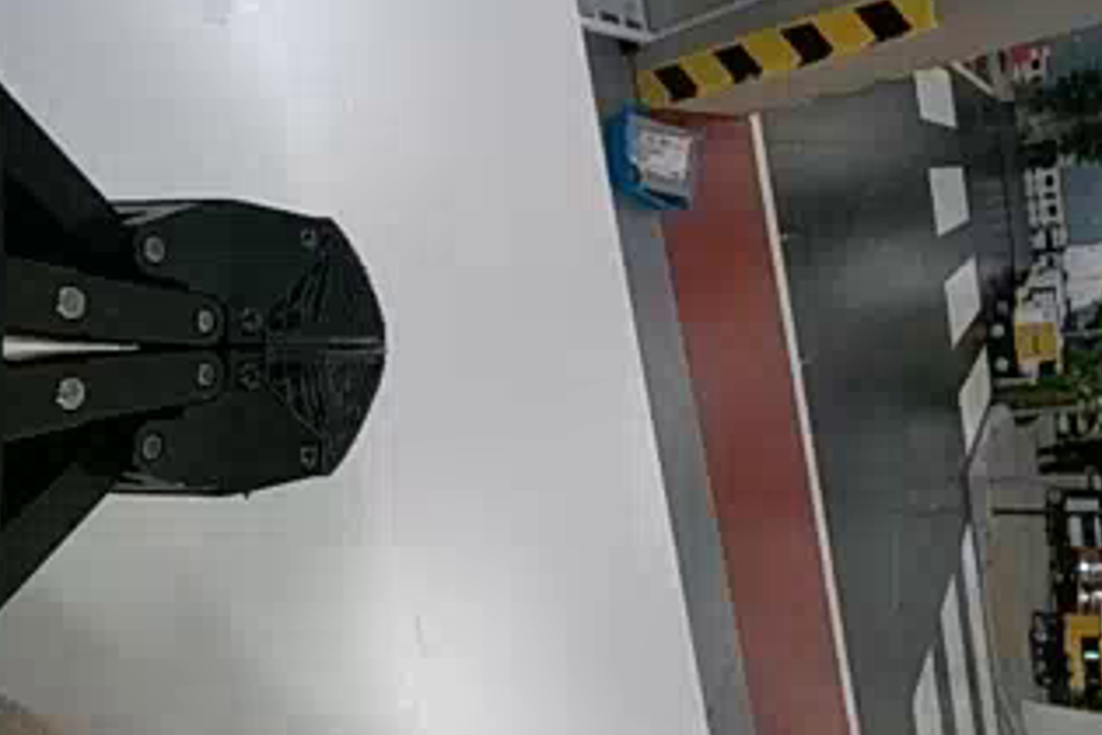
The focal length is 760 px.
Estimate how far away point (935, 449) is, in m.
5.308
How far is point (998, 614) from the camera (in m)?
6.436
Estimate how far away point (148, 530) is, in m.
0.238
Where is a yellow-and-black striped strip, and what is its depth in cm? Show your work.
Location: (890, 15)
Opposite edges: (643, 91), (931, 5)
Size in pixels = sqrt((931 - 643)^2 + (91 - 5)^2) = 301 px
Actual size ≈ 77.4 cm
Distance from the camera = focal length * actual size / size in pixels = 760 * 77.4 / 301 = 195.4 cm
